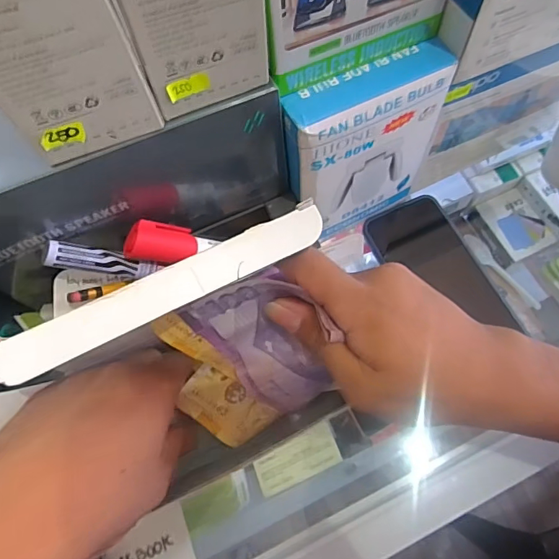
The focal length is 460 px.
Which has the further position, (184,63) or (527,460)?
(527,460)

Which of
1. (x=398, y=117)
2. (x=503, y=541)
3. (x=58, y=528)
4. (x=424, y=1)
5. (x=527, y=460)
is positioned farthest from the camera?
(x=503, y=541)

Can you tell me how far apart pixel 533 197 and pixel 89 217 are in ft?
1.999

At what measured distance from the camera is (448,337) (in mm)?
244

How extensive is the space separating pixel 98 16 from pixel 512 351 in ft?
0.862

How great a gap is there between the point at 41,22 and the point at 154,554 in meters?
0.351

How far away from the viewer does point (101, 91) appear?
0.200 m

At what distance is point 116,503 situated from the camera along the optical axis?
0.739ft

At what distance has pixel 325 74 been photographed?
256 mm

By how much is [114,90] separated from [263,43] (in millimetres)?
74

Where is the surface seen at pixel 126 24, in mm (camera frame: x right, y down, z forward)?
(-61, -103, 174)

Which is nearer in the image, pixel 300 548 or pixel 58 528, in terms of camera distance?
pixel 58 528

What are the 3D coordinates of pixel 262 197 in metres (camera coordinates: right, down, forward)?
(-0.012, -0.065, 0.341)

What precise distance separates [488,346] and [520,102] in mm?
225

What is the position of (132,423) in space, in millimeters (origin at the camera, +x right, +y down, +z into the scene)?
(-71, 68, 241)

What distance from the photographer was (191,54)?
0.202 meters

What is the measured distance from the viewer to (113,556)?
1.198 ft

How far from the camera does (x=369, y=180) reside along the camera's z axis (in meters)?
0.345

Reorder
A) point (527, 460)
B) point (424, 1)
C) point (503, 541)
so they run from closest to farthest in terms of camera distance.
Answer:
point (424, 1)
point (527, 460)
point (503, 541)

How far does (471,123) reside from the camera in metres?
0.352

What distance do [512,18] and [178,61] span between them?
0.194 m

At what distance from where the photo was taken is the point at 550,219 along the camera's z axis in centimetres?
62.2
